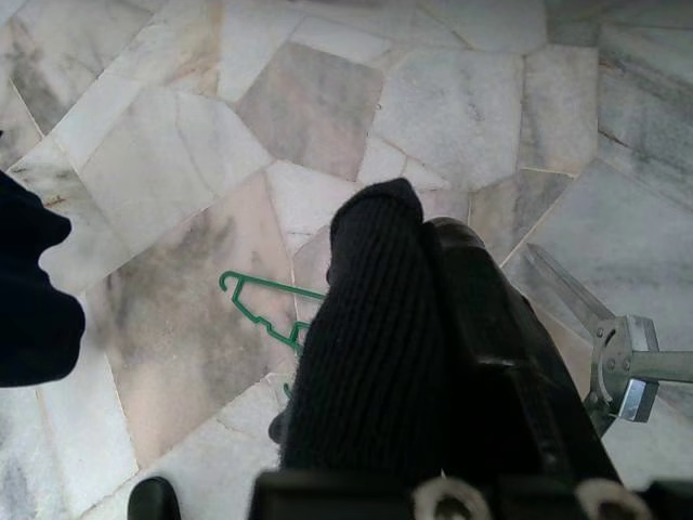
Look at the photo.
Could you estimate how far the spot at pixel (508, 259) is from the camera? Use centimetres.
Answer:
72.7 cm
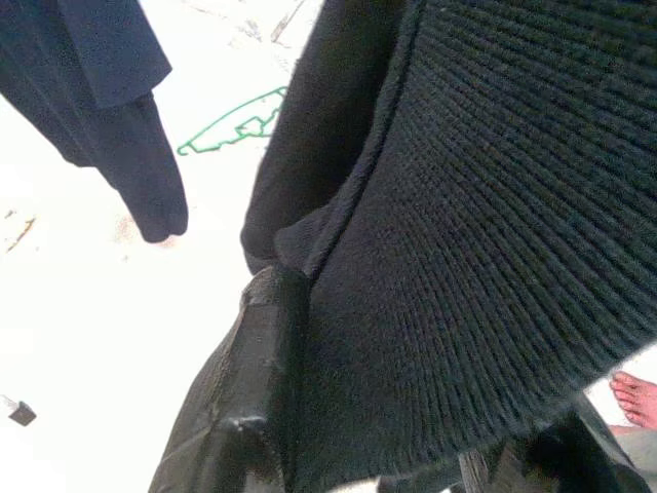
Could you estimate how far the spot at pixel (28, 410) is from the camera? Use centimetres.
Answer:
69.4 cm
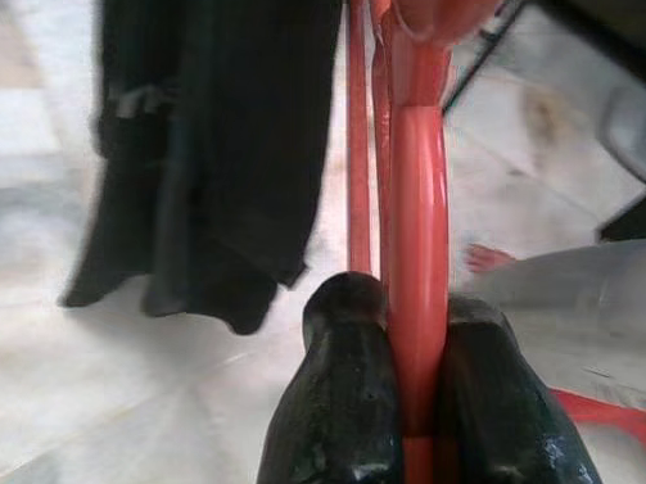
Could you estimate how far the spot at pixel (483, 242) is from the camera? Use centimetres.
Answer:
99.2 cm
